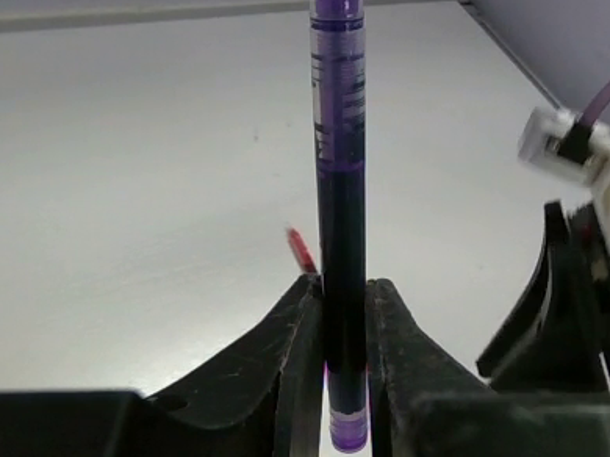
(1) does point (102, 61) sit further than 10 in away from the lens
(Y/N)
Solution: Y
(2) How do point (319, 362) and point (186, 3) compare, which is closer to the camera?
Solution: point (319, 362)
(3) What's the depth of point (523, 74) in this frame (inches)? Leave out the unit.
Solution: 34.0
(4) Give me the depth of point (246, 39). [inches] Leave out the unit.
Solution: 28.9
(5) does point (304, 157) sit further than 60 in away from the lens
(Y/N)
Solution: N
(6) what's the real distance point (246, 39) to point (523, 74)
[inches] Leave out the unit.
Solution: 16.1
(7) Point (168, 10) is how far from the camera (inches)? Leave out the unit.
Solution: 29.3
